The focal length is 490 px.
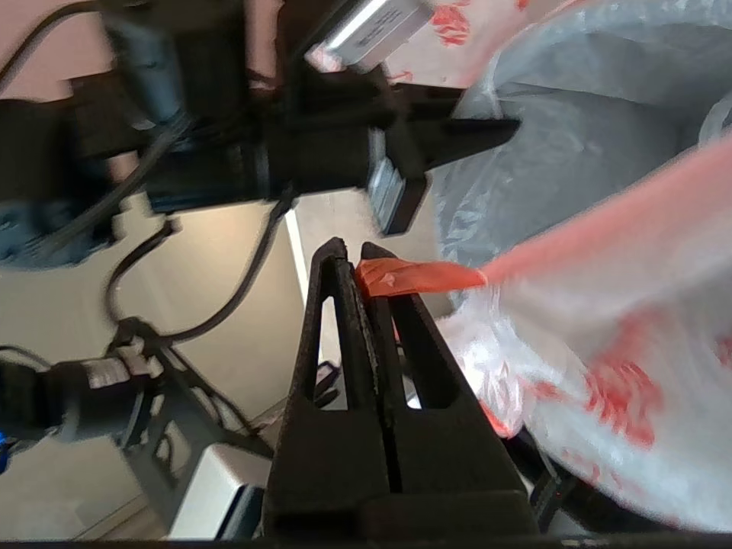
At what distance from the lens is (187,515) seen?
46.4 centimetres

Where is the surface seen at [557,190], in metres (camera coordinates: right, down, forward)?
(0.118, -0.052, 0.316)

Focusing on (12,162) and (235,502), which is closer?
(12,162)

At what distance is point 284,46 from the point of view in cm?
21.5

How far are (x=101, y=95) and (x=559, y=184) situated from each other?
0.860 feet

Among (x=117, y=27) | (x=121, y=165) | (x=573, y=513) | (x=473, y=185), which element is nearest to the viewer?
(x=117, y=27)

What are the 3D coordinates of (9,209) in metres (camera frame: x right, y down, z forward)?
(-0.159, -0.029, 0.203)

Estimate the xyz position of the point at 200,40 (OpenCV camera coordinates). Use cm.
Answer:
(-6.2, -8.7, 17.6)

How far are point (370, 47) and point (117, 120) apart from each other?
119 mm

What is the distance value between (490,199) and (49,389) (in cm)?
45.5

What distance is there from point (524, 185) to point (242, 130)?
0.177 meters

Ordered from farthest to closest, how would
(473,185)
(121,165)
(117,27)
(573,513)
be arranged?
(573,513), (473,185), (121,165), (117,27)

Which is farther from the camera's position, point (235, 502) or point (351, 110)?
point (235, 502)

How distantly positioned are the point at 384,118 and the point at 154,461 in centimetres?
45.8

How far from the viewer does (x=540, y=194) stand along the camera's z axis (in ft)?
1.035

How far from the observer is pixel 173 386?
1.656 feet

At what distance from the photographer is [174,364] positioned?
0.518 m

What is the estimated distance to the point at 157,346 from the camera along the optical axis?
0.535 meters

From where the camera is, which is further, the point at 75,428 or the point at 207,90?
the point at 75,428

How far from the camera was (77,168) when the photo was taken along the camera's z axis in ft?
0.727

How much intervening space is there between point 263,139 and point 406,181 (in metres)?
0.075

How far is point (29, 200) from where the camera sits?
20.5cm

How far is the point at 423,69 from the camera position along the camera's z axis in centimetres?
37.4
